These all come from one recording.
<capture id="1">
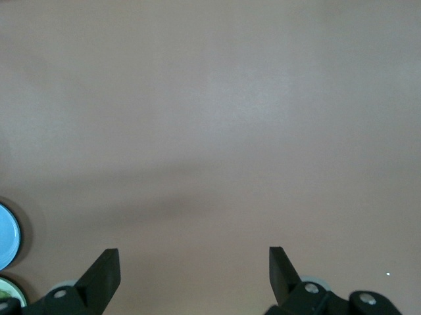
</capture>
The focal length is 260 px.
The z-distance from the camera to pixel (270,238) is 65.1 cm.
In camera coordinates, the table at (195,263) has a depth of 65.3 cm.
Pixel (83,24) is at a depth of 58.1 cm.
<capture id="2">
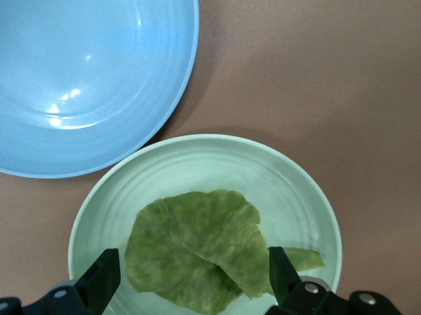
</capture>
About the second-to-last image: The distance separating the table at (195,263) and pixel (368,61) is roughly 65.8 cm.
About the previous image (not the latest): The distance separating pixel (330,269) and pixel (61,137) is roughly 75.9 cm.
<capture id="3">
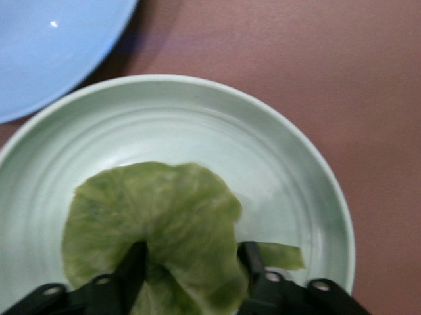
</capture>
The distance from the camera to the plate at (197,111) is 12.9 cm.
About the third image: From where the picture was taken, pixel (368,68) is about 14.0 cm away.
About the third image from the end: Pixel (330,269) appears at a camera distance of 66.5 cm.
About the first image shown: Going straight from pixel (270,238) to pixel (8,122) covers 70.1 cm.
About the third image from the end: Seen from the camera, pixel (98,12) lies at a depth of 57.8 cm.
